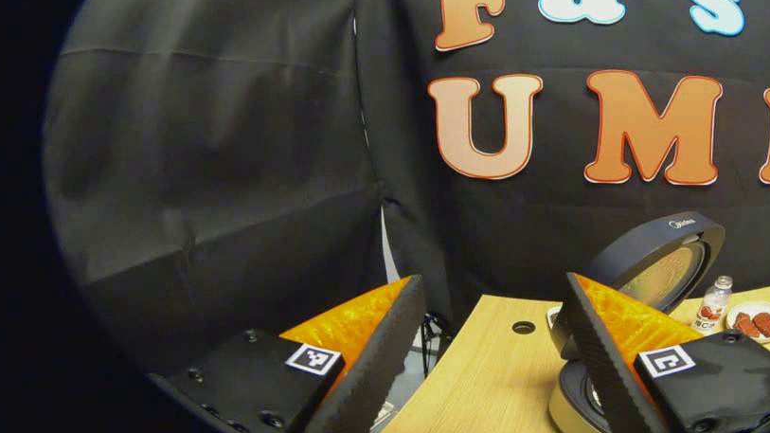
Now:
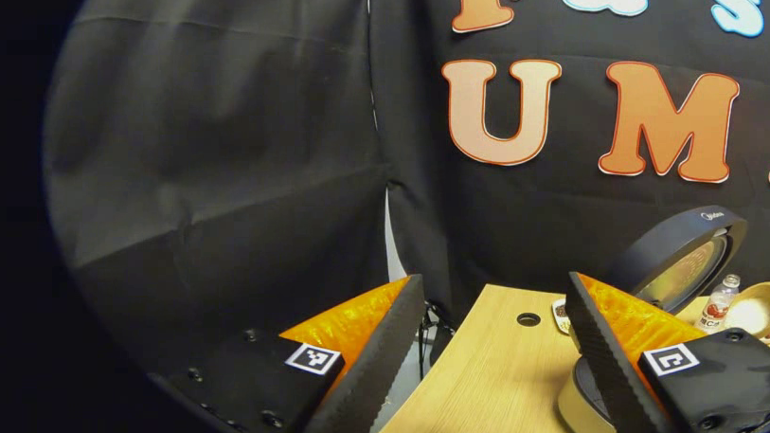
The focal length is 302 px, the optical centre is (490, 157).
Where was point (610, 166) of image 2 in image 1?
[596, 174]
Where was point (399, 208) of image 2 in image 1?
[395, 225]
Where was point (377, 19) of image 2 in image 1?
[363, 40]
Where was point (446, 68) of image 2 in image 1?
[432, 87]
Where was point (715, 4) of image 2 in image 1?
[693, 5]
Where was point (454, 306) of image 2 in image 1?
[453, 317]
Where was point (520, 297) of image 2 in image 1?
[515, 306]
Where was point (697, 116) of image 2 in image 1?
[680, 119]
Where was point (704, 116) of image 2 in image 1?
[687, 119]
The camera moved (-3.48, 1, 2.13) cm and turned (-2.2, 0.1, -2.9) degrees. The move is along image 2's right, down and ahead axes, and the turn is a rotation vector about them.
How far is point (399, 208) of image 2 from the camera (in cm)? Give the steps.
Match in image 1: (395, 225)
Lens distortion: too large to triangulate
Depth: about 98.0 cm
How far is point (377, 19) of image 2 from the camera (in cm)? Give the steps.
Match in image 1: (363, 40)
Lens distortion: too large to triangulate
Depth: about 87.1 cm
